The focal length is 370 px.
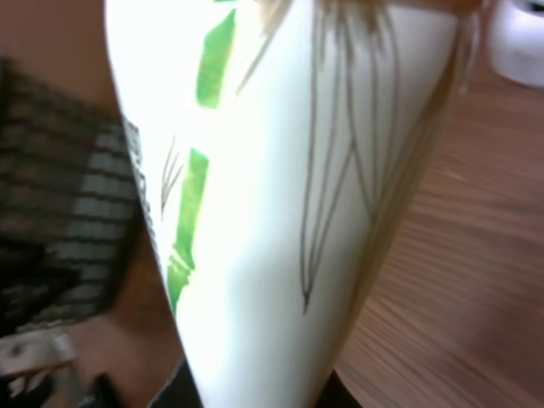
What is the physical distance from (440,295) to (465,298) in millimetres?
19

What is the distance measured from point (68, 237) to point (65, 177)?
0.316 feet

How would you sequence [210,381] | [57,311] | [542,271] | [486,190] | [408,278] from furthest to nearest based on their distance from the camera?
[57,311], [408,278], [486,190], [542,271], [210,381]

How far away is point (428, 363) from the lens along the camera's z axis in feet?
1.026

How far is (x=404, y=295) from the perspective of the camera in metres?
0.338

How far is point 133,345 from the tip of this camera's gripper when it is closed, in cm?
57.4

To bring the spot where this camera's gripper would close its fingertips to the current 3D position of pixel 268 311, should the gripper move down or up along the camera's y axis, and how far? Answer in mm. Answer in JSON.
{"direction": "up", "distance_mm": 17}

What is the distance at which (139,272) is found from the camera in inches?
24.35

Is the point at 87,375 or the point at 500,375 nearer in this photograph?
the point at 500,375

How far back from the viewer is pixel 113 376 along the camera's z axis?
60.2 centimetres

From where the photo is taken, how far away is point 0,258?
0.318 metres

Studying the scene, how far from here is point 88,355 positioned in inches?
26.33

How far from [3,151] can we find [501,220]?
52.0 cm

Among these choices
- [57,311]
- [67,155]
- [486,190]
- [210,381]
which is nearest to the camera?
[210,381]

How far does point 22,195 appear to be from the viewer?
45.3 centimetres

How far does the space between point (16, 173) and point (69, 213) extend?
0.095 meters

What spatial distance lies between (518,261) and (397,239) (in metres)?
0.096

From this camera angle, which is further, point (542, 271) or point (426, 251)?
point (426, 251)

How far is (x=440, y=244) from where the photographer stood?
328 mm

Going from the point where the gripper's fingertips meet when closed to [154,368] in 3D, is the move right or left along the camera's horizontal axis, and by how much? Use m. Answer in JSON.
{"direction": "left", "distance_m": 0.170}

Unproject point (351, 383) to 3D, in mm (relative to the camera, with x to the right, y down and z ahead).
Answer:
(75, 170, 351)

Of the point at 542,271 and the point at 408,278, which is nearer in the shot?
the point at 542,271

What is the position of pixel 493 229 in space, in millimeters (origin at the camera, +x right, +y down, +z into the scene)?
(179, 21, 305)

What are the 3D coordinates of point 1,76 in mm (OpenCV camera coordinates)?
(-299, -141, 389)

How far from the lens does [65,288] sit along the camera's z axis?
35.1 centimetres

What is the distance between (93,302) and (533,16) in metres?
0.670

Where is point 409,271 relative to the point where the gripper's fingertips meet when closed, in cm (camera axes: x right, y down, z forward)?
(13.0, 2.7, 24.5)
